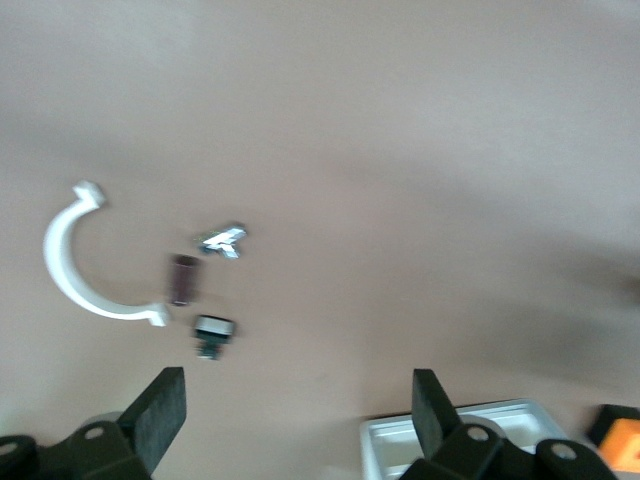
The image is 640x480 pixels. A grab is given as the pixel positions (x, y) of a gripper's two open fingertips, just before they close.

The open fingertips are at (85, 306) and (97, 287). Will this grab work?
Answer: Yes

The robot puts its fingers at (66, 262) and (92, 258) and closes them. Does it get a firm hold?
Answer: No

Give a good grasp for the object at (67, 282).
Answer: [[43, 267], [82, 244]]

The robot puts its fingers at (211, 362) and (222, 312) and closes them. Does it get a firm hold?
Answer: Yes

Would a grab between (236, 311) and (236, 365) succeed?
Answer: No

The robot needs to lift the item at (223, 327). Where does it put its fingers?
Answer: [[215, 309], [216, 363]]

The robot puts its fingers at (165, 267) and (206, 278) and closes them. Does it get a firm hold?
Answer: Yes

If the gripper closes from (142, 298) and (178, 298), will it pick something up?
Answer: No

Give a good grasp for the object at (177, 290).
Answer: [[164, 276], [204, 283]]

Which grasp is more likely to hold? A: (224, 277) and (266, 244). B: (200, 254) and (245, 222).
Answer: B

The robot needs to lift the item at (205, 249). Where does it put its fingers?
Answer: [[222, 270], [227, 206]]

